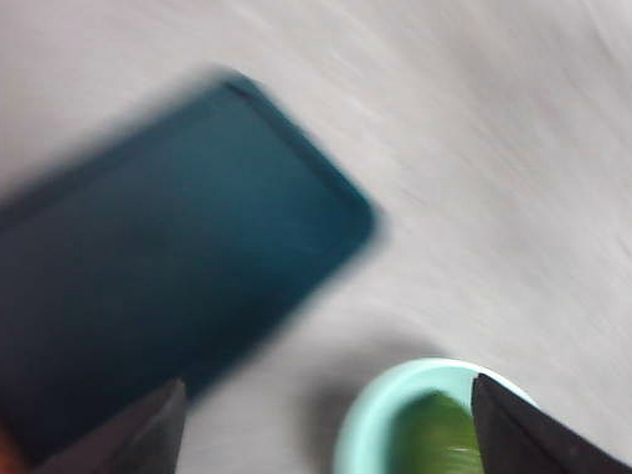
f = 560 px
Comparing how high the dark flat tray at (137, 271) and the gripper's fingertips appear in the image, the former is higher.
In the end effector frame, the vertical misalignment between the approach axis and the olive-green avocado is 12.9 cm down.
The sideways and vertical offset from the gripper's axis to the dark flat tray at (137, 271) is 11.3 cm left and 5.1 cm down.
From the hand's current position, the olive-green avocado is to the right.
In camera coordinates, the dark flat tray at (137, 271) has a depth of 32.7 cm.
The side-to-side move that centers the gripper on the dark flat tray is 11.3 cm left.
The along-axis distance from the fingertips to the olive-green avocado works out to 12.2 cm.
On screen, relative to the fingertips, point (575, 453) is lower.
